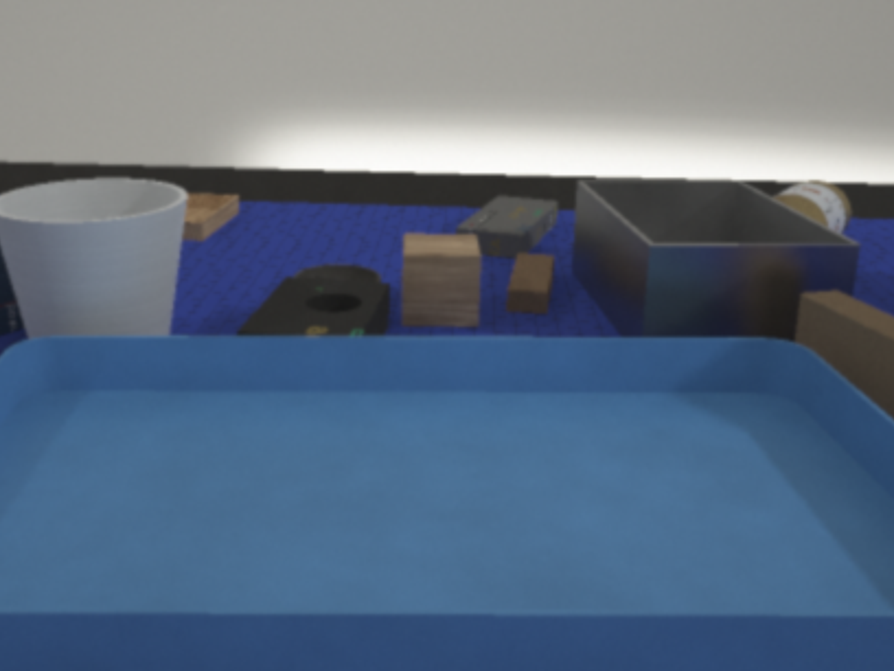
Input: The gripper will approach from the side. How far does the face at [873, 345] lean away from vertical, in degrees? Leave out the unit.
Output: 1
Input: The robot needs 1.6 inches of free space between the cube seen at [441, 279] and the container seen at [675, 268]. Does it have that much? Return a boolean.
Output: True
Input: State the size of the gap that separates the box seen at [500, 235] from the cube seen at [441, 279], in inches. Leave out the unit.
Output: 3.7
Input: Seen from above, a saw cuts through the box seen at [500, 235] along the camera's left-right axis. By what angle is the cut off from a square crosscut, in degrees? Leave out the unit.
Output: 18
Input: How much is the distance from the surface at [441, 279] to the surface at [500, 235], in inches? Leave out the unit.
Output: 5.5
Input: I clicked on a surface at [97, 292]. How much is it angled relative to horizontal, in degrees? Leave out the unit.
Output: 80
